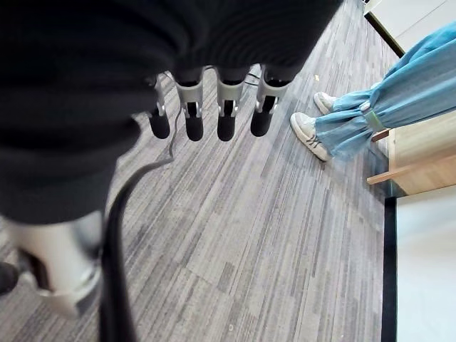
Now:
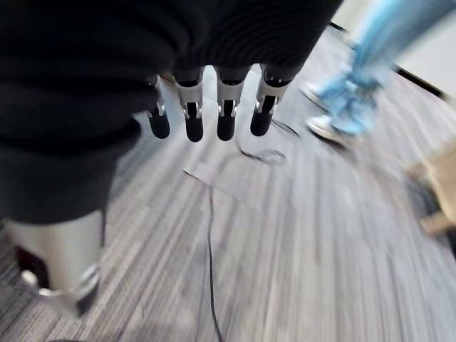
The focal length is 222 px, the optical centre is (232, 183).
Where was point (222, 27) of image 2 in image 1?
on the gripper
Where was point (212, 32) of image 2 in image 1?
on the gripper
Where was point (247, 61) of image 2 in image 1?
on the gripper
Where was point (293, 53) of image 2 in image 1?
on the gripper
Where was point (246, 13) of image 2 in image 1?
on the gripper
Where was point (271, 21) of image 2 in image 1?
on the gripper
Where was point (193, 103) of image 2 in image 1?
on the gripper
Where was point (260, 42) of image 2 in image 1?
on the gripper
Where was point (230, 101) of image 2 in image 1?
on the gripper
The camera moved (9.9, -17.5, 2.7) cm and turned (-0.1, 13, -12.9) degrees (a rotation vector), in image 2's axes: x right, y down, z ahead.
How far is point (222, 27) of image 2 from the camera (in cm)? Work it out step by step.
Same point in image 1: it moves with the camera, so can't triangulate
Depth by eye ≈ 6.6 cm
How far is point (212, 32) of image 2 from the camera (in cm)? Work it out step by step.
Same point in image 1: it moves with the camera, so can't triangulate
Depth by eye ≈ 6.8 cm
